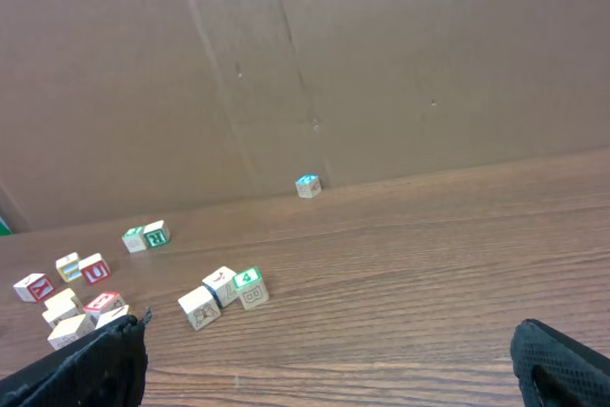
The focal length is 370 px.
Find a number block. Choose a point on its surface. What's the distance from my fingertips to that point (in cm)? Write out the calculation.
Where the fingertips would meet: at (337, 336), depth ≈ 9.5 cm
Number block: at (249, 283), depth ≈ 39.6 cm
Forward = object depth - fingertip depth = 39.6 - 9.5 = 30.1 cm
Right of the fingertips ≈ -9.6 cm
Down from the fingertips ≈ 5.3 cm
Total distance = √(forward² + right² + down²) = √(30.1² + (-9.6)² + 5.3²) = 32.0 cm
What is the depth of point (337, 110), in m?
0.59
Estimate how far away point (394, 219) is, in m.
0.50
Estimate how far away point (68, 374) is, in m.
0.07
